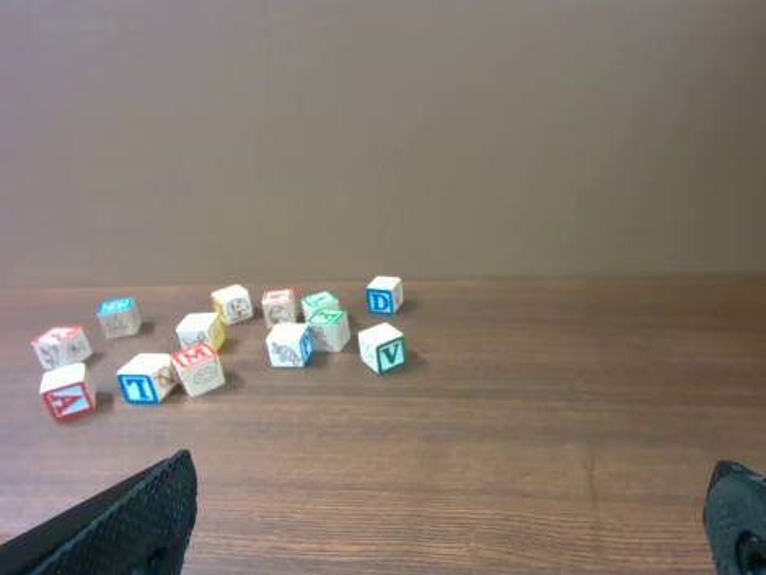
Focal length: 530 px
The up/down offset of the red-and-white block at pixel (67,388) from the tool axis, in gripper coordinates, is 17 cm down.
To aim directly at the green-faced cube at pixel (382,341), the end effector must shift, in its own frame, down.
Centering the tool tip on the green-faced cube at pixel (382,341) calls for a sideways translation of 6 cm left.
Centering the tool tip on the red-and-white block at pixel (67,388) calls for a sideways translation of 31 cm left.
